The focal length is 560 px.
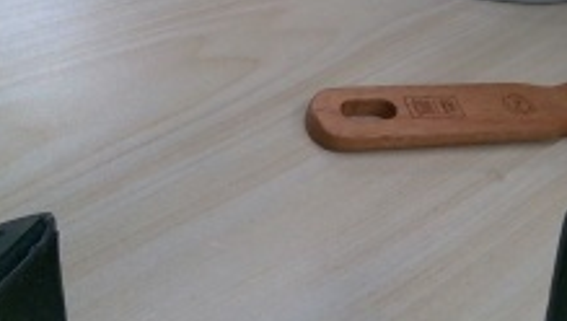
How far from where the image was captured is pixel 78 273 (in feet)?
0.47

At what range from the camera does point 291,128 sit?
194mm

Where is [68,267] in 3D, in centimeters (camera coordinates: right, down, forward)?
(-5.7, 2.8, 14.4)

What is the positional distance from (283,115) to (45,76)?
0.08 m

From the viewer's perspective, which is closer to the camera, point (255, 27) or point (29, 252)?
point (29, 252)

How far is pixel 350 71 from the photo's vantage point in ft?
0.72

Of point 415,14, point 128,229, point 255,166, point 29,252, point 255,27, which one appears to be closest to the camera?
point 29,252

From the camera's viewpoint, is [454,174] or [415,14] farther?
[415,14]

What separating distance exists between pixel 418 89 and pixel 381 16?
58 millimetres

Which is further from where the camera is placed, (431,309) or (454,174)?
(454,174)

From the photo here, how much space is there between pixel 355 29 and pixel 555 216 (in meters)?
0.11

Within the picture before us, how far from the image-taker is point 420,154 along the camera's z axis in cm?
19.7

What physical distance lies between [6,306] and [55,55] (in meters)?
0.14

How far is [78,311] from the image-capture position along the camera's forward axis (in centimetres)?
13.7

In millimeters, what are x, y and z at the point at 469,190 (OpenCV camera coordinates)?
(61, 10, 189)

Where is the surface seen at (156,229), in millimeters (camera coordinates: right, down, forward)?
(-36, 20, 157)

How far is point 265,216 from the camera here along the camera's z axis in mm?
167

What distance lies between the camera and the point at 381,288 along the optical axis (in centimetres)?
15.8

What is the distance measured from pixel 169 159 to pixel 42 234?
8.9cm

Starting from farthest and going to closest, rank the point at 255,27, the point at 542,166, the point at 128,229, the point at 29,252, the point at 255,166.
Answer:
1. the point at 255,27
2. the point at 542,166
3. the point at 255,166
4. the point at 128,229
5. the point at 29,252

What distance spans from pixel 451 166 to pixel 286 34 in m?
0.08

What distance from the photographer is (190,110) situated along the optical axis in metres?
0.19

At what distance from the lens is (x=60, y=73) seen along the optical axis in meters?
0.19
